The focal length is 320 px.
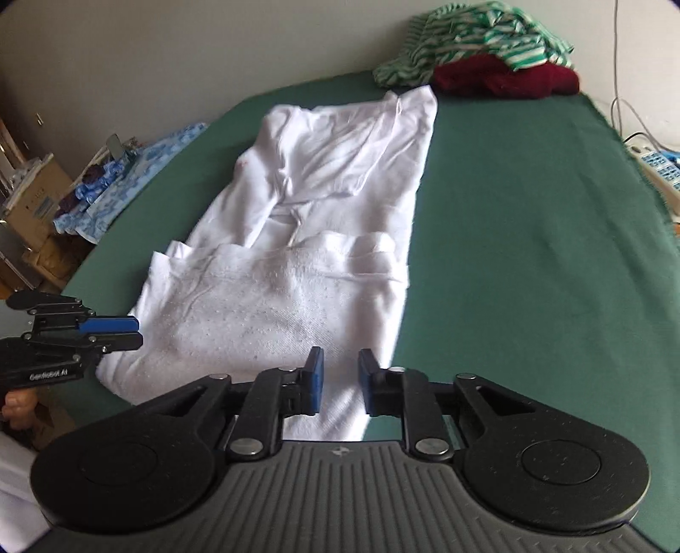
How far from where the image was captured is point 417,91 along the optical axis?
33.5 cm

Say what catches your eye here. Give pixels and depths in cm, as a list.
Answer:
- green bed (531, 238): 21.0 cm

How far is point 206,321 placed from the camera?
228 mm

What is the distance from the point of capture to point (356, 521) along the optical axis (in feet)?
0.13

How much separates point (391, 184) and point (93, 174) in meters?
0.99

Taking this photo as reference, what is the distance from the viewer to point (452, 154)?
0.30 m

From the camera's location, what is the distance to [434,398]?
3.05 inches

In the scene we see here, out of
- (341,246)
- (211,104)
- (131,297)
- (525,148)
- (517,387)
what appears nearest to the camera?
(517,387)

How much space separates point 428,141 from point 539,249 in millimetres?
175

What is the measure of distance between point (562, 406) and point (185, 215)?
1.550 ft

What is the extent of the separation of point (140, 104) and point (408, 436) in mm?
1190

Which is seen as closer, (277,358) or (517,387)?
(517,387)

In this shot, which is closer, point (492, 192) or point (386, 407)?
point (386, 407)

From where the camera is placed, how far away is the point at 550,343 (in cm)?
16.2

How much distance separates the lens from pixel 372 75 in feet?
1.78

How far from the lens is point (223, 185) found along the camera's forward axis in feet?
1.38

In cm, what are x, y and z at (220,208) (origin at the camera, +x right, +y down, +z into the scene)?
(-13.8, -8.7, 33.8)

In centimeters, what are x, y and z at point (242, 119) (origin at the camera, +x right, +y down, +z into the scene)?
(-21.5, -35.9, 60.1)
